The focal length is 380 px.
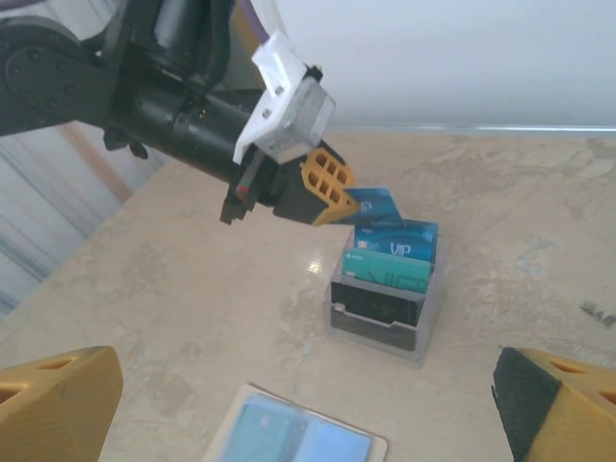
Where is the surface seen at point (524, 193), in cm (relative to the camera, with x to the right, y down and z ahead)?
(27.0, -4.3, 46.6)

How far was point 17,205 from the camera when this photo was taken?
68.0 centimetres

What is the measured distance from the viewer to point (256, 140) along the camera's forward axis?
9.19 inches

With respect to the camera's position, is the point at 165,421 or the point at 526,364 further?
the point at 165,421

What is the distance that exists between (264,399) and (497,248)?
30.1 centimetres

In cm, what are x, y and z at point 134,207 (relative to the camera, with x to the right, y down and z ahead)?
(-34.4, -4.3, 75.8)

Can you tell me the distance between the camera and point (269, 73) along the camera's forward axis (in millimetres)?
230

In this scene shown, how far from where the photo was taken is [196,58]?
266mm

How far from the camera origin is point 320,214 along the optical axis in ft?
0.975

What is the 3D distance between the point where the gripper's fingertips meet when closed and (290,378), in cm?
32.8

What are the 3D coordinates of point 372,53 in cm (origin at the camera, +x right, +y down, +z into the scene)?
(11.7, -30.8, 66.4)

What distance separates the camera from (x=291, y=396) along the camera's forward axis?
38.4 centimetres

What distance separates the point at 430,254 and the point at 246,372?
0.235m

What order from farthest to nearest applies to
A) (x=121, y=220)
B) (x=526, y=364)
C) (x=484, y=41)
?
(x=121, y=220) > (x=484, y=41) > (x=526, y=364)

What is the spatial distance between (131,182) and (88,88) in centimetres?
66.3

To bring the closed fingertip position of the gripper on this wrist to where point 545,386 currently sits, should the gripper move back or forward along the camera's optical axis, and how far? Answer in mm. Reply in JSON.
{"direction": "back", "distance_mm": 18}

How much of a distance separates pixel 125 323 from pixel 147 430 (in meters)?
0.173

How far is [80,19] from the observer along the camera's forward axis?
0.701m

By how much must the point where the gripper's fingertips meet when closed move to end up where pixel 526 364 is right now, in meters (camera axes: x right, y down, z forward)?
(0.047, -0.004, -0.012)

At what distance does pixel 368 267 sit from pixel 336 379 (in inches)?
4.66

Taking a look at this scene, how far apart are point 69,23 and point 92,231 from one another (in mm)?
397

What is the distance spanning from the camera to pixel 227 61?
0.274m

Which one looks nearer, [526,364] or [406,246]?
[526,364]

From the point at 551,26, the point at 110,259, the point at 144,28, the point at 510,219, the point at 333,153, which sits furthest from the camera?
the point at 110,259

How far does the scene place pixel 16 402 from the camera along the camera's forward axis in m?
0.065

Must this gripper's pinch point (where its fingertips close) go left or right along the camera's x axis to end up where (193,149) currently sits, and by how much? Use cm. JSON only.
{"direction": "left", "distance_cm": 8.3}

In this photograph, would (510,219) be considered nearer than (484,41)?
Yes
